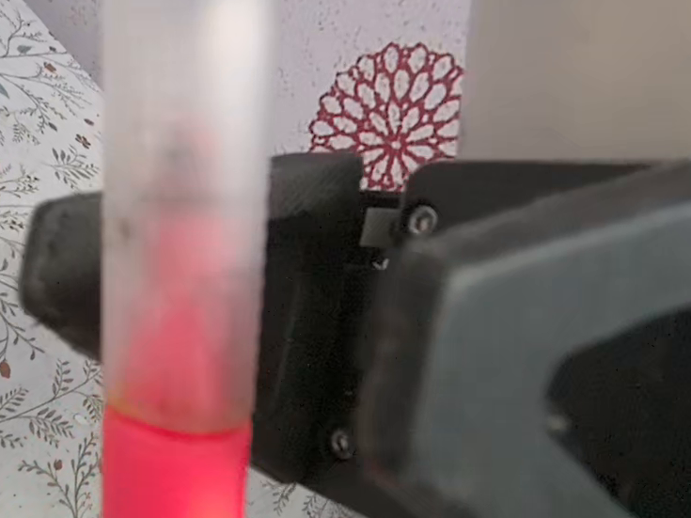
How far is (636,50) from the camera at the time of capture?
0.126 m

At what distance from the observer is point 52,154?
1.632 feet

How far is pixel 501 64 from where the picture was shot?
0.454 feet

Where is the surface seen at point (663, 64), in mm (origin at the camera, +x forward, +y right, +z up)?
(124, 49, 30)

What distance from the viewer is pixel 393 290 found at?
0.167 feet

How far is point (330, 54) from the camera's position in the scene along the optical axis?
640mm

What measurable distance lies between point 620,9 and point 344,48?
0.534 m

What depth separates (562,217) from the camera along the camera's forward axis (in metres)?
0.063

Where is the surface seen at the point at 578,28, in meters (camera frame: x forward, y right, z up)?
(0.130, 0.038, 0.038)

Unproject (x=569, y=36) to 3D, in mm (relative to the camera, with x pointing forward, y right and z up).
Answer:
(131, 37, 37)

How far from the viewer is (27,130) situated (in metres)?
0.492

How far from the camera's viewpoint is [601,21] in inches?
5.04

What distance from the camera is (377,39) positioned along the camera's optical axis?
2.063 ft
